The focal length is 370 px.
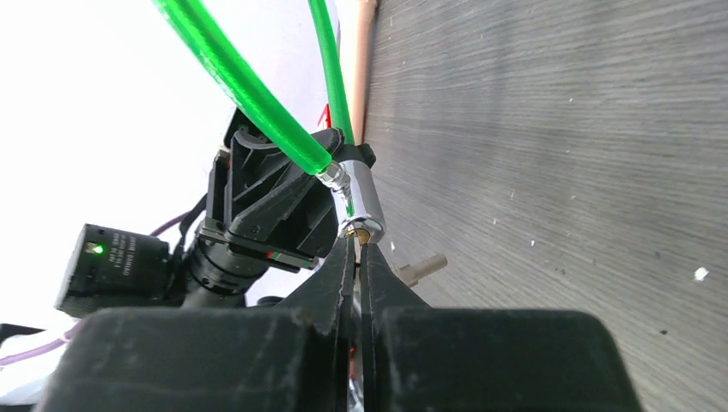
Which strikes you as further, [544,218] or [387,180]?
[387,180]

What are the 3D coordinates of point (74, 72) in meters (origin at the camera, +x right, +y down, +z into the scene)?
(-0.457, -0.211, 0.575)

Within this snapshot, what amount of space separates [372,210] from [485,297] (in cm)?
12.5

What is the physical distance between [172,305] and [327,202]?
149mm

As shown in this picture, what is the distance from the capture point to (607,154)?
168mm

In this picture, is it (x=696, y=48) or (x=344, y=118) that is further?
(x=344, y=118)

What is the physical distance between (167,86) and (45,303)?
1.441ft

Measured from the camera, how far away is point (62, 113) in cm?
58.4

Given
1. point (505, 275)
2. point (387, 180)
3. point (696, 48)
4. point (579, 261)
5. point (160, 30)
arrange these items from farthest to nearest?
point (160, 30), point (387, 180), point (505, 275), point (579, 261), point (696, 48)

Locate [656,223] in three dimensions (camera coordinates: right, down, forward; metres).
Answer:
(0.116, 0.007, 0.148)

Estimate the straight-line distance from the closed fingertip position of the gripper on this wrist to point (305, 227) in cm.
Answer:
8.0

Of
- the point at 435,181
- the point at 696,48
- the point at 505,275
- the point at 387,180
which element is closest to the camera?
the point at 696,48

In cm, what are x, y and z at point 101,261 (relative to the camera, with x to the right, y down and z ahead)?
(-16.7, 3.4, 23.2)

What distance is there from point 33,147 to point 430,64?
0.639 meters

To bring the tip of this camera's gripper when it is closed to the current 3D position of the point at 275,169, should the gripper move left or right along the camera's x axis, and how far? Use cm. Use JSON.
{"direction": "left", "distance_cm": 5.0}

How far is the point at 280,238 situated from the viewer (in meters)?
0.225

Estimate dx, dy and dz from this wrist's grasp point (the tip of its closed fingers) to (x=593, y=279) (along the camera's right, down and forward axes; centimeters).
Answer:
(11.0, 1.7, 2.4)

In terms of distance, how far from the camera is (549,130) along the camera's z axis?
0.200m

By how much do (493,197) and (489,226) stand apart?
0.062 feet

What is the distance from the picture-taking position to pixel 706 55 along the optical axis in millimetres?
134

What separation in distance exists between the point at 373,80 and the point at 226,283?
0.305 meters

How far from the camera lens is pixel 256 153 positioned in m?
0.243

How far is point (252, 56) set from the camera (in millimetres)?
655

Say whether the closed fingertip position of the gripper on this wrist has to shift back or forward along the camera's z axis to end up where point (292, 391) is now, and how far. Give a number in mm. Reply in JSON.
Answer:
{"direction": "back", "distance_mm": 116}

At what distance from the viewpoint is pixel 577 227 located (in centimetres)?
18.2

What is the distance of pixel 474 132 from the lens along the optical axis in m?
0.262

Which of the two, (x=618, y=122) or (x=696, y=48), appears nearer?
(x=696, y=48)
